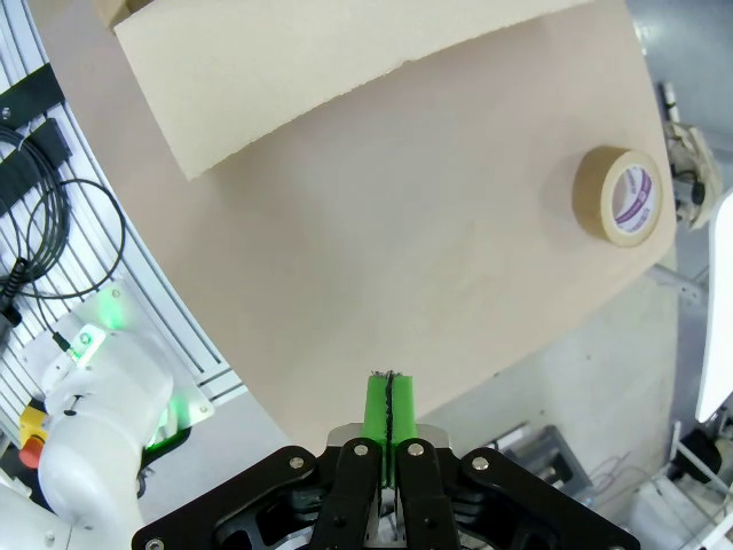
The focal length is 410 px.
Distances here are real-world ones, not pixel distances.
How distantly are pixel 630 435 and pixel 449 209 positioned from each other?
2815 millimetres

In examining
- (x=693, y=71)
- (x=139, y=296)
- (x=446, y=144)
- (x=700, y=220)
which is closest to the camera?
(x=446, y=144)

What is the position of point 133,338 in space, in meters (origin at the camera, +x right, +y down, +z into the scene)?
(-0.315, 0.070, 0.492)

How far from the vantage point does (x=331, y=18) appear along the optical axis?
195 mm

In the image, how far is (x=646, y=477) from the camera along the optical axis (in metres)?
2.698

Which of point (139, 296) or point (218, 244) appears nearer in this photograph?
point (218, 244)

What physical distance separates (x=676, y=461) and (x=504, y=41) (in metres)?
3.896

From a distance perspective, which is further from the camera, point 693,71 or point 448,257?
point 693,71

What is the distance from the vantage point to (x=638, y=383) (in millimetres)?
2114

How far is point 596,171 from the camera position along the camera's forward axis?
0.386 metres

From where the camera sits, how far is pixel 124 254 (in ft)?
1.548

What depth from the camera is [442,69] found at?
343 millimetres

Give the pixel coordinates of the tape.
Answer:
[619,198]

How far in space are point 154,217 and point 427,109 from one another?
0.267 metres

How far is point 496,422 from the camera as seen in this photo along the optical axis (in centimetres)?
187.9

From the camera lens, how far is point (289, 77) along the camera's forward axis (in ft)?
0.656

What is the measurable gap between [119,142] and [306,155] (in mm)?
170

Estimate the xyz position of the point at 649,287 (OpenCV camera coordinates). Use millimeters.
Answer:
(1491, 3, 1840)
